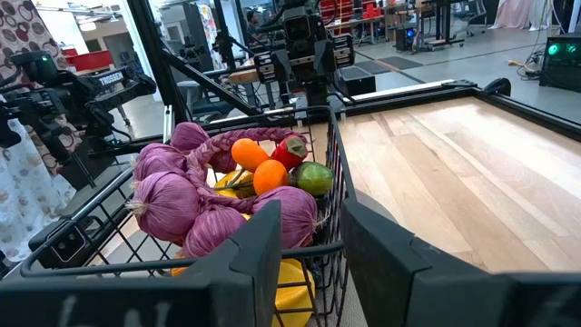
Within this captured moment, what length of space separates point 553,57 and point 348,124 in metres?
3.815

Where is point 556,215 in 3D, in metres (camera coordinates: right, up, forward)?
(0.291, -0.058, 0.314)

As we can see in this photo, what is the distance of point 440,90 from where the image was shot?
0.770 m

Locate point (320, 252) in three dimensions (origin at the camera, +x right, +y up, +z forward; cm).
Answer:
(1.6, -4.8, 15.8)

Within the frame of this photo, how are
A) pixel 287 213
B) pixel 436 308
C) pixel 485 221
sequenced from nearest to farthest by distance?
pixel 436 308 < pixel 287 213 < pixel 485 221

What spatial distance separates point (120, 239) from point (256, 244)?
45.4cm

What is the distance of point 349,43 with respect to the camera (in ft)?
1.738

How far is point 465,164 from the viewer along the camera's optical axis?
442 millimetres

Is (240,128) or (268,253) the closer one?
(268,253)

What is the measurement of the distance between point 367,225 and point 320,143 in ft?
1.770

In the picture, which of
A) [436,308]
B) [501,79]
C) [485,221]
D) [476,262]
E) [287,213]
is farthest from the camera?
[501,79]

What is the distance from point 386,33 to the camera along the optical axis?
5.012 metres

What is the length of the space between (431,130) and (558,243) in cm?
33.1

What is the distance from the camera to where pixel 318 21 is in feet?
1.763

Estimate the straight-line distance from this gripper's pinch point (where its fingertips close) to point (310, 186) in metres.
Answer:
0.174

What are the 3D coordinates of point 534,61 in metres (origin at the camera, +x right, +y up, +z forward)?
(3.131, 1.294, 3.694)

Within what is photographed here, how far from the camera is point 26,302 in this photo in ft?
0.107

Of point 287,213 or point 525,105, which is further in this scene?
point 525,105

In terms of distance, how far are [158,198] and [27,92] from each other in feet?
2.317

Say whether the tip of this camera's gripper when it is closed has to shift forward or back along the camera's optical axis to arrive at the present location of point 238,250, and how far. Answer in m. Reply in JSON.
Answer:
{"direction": "back", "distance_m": 0.044}

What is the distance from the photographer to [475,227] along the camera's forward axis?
322mm

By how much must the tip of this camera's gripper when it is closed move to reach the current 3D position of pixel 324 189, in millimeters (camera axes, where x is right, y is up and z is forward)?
(22, -8, 172)

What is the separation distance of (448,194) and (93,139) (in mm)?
930

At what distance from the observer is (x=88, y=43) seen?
403.8cm

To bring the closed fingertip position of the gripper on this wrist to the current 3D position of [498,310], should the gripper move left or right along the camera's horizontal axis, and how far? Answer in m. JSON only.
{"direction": "right", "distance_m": 0.019}

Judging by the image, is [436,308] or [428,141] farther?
[428,141]

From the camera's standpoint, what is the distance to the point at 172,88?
2.534 feet
